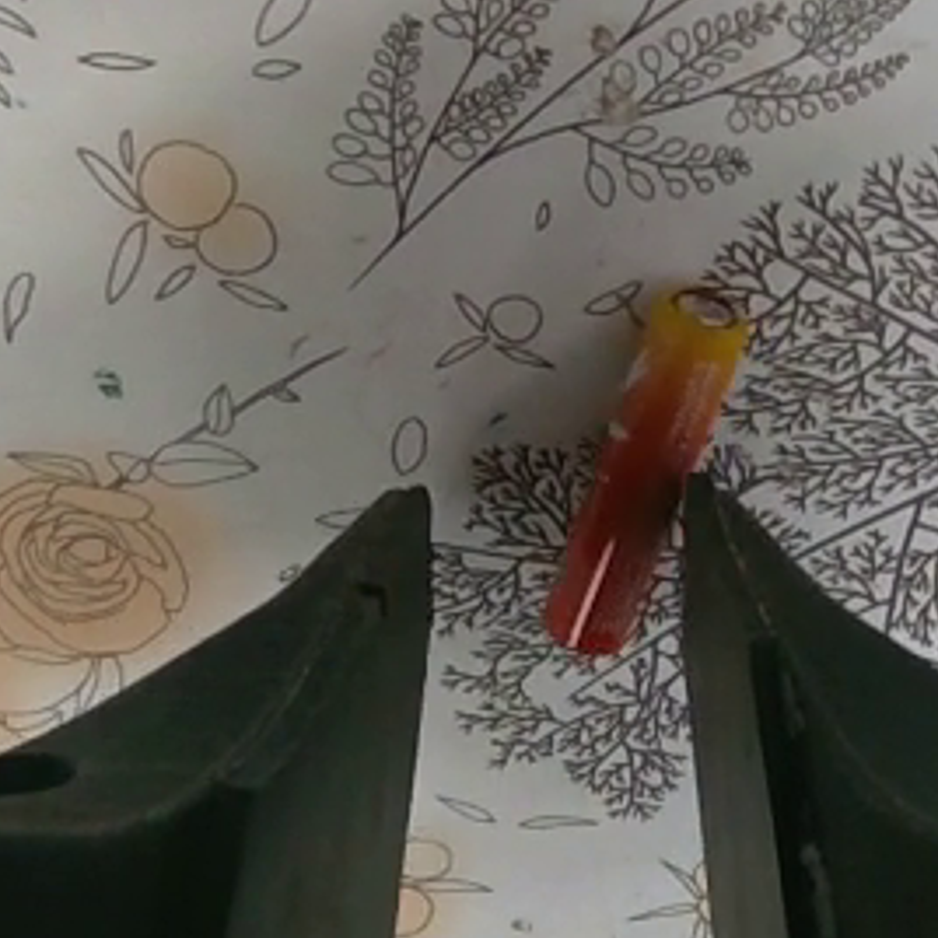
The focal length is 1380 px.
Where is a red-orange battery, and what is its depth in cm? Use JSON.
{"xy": [694, 334], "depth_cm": 14.4}
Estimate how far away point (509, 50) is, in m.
0.134
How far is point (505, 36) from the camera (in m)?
0.134
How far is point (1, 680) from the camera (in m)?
0.171
